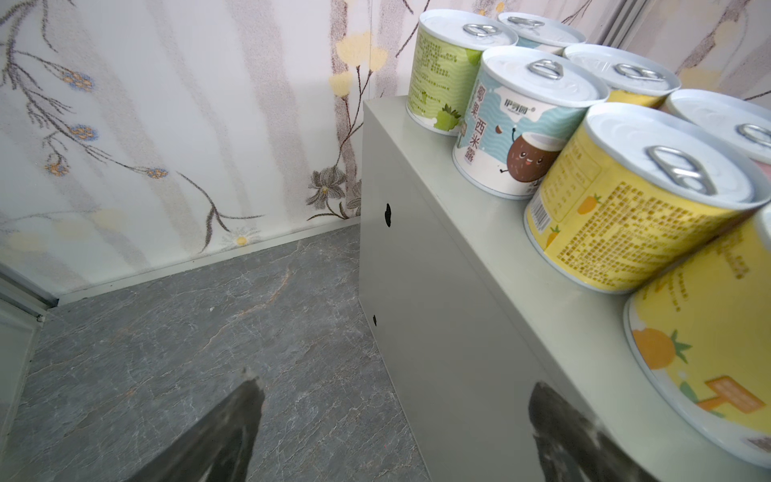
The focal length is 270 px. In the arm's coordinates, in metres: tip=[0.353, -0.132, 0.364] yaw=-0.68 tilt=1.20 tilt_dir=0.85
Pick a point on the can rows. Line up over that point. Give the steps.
Can rows: at (604, 217)
Spot straight below the gripper: (360, 469)
Offset right in the image ≈ 0.092 m
Offset up in the image ≈ 0.061 m
Image right, in the arm's axes = (cos(yaw), sin(yaw)) = (cos(-0.68), sin(-0.68)) = (0.778, -0.629)
Image up, in the arm's axes = (-sin(yaw), cos(yaw)) = (0.629, 0.778)
Move = offset right × image right + offset up × image up = 0.092 × (0.778, -0.629) + 0.061 × (0.629, 0.778) = (0.110, -0.010) m
Goal = tip + move = (0.353, -0.132) + (0.110, -0.010) = (0.463, -0.142) m
Distance to move = √(0.110² + (-0.010)²) = 0.110 m
Lined up before the move (within 0.02 m)? 0.110 ≥ 0.02, so no
